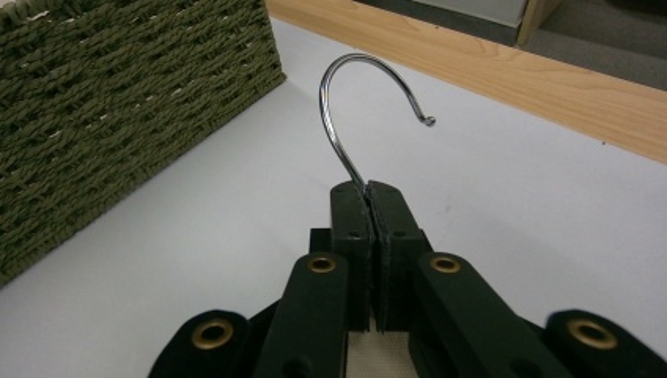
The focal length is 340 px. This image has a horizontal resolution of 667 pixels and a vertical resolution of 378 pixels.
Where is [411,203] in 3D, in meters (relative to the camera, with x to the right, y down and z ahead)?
(0.046, 0.009, 0.201)

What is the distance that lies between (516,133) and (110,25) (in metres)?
0.245

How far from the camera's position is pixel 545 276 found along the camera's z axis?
16.6 centimetres

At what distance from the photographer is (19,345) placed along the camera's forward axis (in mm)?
183

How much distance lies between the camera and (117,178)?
0.223 m

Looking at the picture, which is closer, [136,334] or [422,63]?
[136,334]

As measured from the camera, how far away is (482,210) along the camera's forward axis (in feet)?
0.629

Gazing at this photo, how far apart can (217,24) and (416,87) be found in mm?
146

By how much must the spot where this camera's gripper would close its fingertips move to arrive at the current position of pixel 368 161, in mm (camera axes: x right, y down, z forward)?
(15, -24, 112)

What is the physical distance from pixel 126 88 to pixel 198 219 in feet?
0.290

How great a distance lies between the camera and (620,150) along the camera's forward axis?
201mm

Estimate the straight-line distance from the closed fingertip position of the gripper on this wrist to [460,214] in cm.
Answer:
10.2

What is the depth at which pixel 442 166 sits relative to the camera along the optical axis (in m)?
0.213

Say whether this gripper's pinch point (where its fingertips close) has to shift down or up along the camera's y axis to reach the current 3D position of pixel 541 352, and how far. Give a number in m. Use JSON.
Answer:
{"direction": "down", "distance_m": 0.018}

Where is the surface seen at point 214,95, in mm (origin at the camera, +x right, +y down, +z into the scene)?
(-85, -67, 245)

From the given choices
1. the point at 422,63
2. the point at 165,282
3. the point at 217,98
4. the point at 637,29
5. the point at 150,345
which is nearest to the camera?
the point at 150,345

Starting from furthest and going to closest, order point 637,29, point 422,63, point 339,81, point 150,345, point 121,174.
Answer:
point 637,29 > point 422,63 > point 339,81 > point 121,174 > point 150,345

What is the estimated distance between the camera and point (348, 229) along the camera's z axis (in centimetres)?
8.5

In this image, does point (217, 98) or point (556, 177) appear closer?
point (556, 177)

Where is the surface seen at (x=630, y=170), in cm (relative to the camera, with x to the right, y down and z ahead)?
(16.9, -1.0, 19.3)

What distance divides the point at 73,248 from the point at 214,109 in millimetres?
129

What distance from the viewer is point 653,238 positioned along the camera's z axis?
170 mm

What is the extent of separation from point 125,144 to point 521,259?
0.241m

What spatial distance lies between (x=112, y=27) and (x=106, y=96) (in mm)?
38

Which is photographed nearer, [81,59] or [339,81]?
[81,59]

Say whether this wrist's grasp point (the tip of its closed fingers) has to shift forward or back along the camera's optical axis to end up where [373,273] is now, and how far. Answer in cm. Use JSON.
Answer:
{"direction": "back", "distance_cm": 2.4}

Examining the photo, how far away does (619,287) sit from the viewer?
0.520ft
